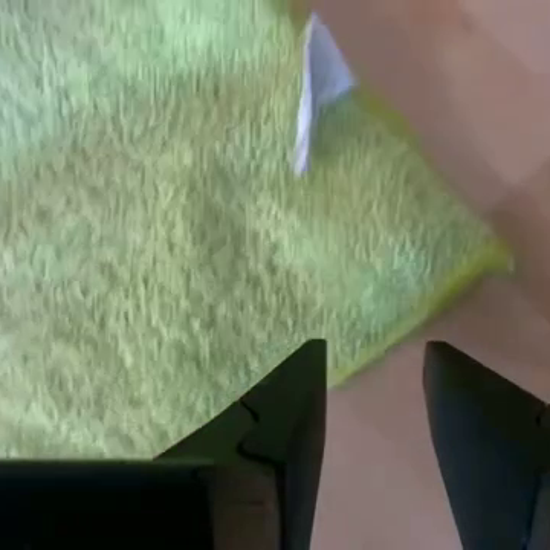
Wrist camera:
Measured along the approach axis, the fingertips are short of the green cloth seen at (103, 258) by 3.8 cm.
The off-center distance of the small white tag from the gripper centerline is 1.3 cm to the left.
The small white tag lies ahead of the gripper tips, along the gripper axis, by 3.8 cm.
For the fingers to line up with the green cloth, the hand should shift 7.8 cm to the left.
